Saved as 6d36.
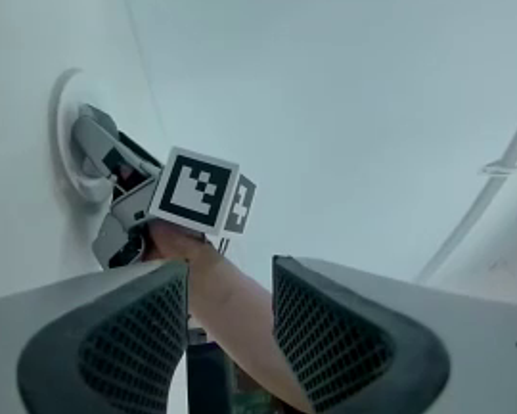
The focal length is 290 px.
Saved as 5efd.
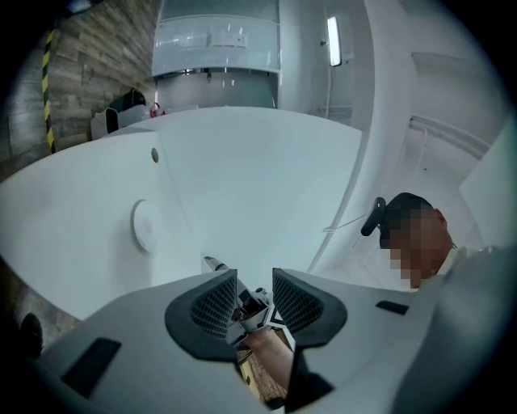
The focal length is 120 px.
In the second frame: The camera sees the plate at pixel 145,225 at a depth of 28 centimetres.
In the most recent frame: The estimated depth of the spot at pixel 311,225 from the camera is 116 centimetres.
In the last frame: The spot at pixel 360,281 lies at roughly 177 centimetres from the camera.
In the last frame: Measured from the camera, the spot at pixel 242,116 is 50 centimetres away.
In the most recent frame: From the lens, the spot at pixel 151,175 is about 35 centimetres away.
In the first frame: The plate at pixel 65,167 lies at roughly 26 centimetres from the camera.
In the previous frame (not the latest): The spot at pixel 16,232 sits 20 centimetres from the camera.
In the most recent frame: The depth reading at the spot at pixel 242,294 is 19 centimetres.
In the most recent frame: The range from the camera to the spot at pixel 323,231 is 132 centimetres.
